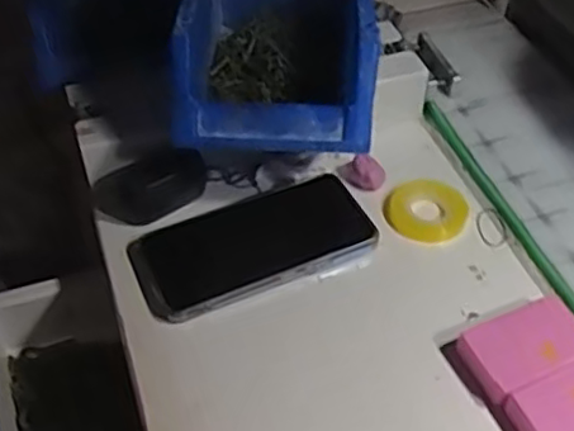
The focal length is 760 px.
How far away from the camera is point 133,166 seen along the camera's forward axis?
51.8 centimetres

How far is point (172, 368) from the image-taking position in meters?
0.444

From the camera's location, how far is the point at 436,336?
451mm

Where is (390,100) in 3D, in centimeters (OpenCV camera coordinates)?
(7.8, -8.6, 56.8)

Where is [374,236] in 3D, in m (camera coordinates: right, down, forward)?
(0.057, 0.014, 0.495)

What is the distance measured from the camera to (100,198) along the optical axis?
0.518 metres

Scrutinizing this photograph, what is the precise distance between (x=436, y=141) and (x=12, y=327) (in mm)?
341

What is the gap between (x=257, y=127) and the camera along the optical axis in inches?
18.21

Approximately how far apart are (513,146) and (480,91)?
61mm

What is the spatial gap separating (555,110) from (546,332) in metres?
0.216

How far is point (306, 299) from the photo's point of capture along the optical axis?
483 millimetres

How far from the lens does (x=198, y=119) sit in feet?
1.487

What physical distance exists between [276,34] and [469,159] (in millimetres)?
164

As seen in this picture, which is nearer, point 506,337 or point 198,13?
point 506,337

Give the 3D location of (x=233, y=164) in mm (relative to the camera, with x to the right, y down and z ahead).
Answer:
(-38, -37, 542)

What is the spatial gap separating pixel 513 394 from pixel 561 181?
185mm

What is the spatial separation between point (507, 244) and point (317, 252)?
0.419 ft

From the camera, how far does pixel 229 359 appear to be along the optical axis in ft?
1.466

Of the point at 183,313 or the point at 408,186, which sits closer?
the point at 183,313

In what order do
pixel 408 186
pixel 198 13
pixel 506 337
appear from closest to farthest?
pixel 506 337, pixel 198 13, pixel 408 186

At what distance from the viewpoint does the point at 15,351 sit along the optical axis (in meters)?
0.559

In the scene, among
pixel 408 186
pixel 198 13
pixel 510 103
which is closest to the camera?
pixel 198 13

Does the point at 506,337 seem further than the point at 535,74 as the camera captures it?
No
